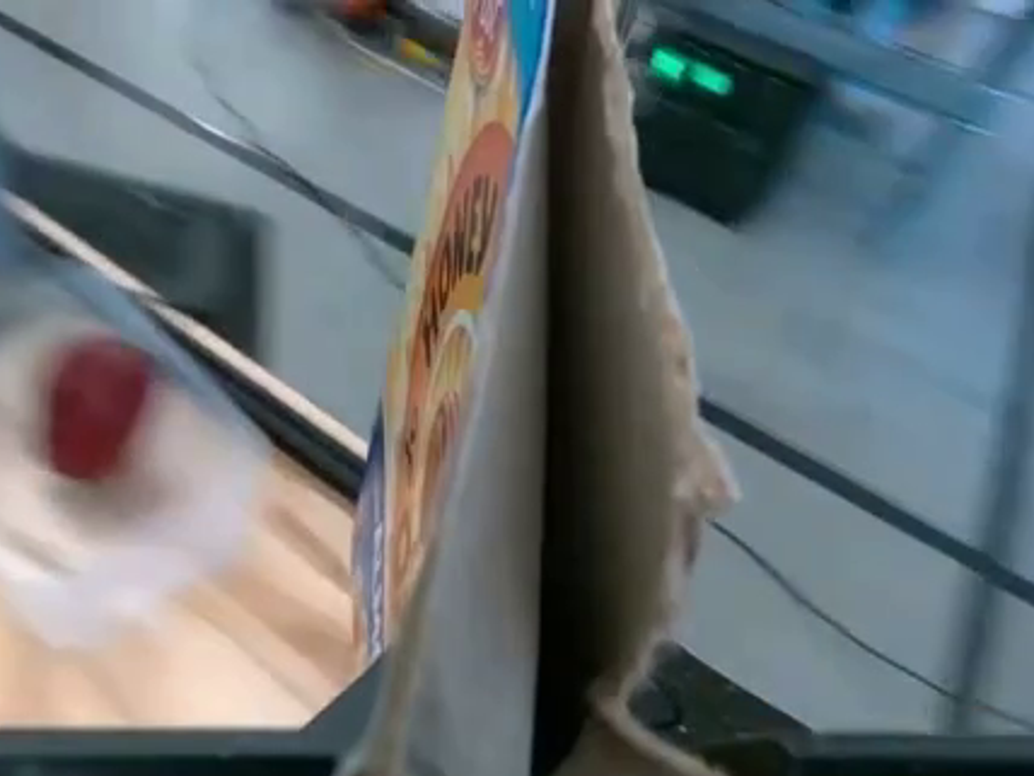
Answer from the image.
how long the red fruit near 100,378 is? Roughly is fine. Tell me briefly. Looks like 8 centimeters.
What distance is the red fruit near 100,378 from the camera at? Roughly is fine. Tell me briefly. It's 43 centimeters away.
